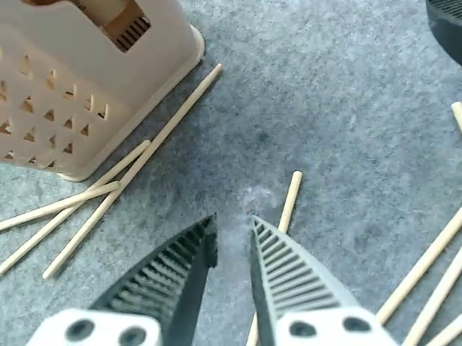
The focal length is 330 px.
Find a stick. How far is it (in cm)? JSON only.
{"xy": [195, 96], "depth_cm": 22.6}
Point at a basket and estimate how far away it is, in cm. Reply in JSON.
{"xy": [89, 65], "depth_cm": 17.0}
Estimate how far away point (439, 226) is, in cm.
18.5
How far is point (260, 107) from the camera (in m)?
0.217
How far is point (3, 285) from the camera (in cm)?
23.7
